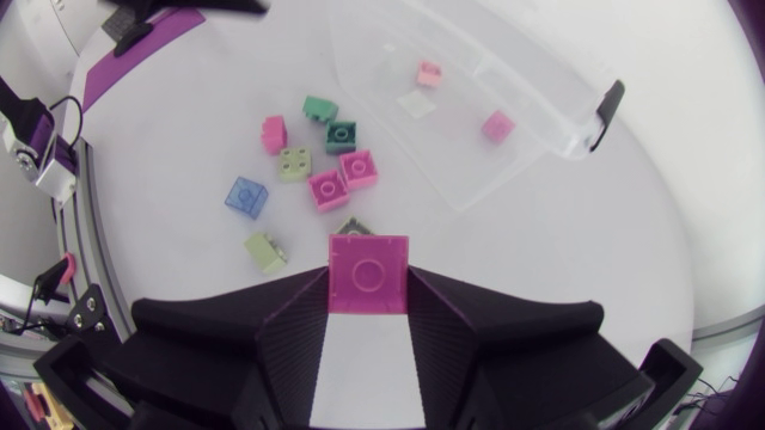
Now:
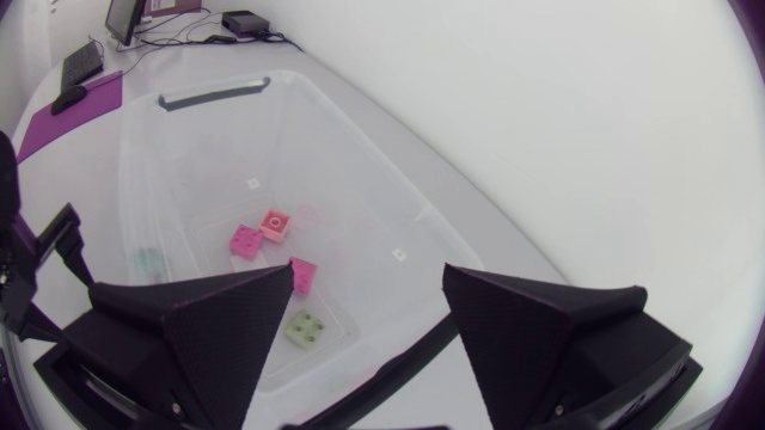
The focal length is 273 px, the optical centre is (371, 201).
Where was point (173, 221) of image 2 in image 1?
[325, 79]
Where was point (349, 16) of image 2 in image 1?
out of view
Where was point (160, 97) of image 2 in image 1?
out of view
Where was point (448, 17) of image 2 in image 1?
out of view
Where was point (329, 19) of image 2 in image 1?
out of view
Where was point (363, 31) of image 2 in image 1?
out of view
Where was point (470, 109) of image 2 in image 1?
out of view
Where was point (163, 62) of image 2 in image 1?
out of view
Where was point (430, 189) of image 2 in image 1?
[530, 57]
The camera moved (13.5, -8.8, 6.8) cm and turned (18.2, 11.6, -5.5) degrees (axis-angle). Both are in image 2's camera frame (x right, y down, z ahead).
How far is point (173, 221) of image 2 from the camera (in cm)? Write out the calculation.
Match in image 1: (325, 79)
Lens distortion: too large to triangulate
Estimated depth ≈ 28.4 cm
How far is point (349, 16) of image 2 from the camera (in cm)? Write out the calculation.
Match in image 1: out of view, so can't triangulate
Estimated depth ≈ 58.5 cm
